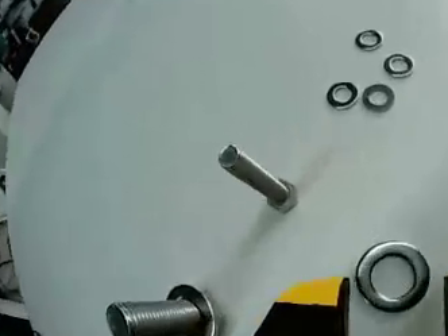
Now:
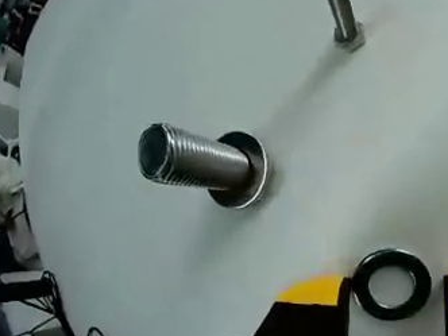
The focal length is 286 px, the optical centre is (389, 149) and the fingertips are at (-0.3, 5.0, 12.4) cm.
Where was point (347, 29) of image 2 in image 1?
[276, 196]
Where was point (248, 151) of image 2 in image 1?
[197, 301]
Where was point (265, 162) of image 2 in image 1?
[213, 316]
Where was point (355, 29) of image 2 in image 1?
[285, 193]
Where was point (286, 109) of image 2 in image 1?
[230, 265]
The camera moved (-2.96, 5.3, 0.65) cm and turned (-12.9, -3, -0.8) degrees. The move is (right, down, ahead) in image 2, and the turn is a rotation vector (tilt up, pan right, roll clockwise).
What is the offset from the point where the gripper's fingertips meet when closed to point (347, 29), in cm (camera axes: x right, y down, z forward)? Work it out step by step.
In image 1: (276, 196)
Lens distortion: too large to triangulate
Depth by eye ~ 13.5 cm
Right of the camera ~ -2.2 cm
Down from the camera ~ -6.1 cm
Offset = (right, down, depth) - fingertips = (-2.2, -6.1, 13.5) - (-0.3, 5.0, 12.4) = (-1.9, -11.1, 1.1) cm
Between the fingers? no
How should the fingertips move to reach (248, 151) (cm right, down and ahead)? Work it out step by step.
In image 1: (197, 301)
Lens distortion: too large to triangulate
Depth by eye ~ 13.0 cm
Right of the camera ~ -7.0 cm
Down from the camera ~ 0.1 cm
Offset = (right, down, depth) - fingertips = (-7.0, 0.1, 13.0) - (-0.3, 5.0, 12.4) = (-6.7, -4.9, 0.6) cm
Between the fingers? no
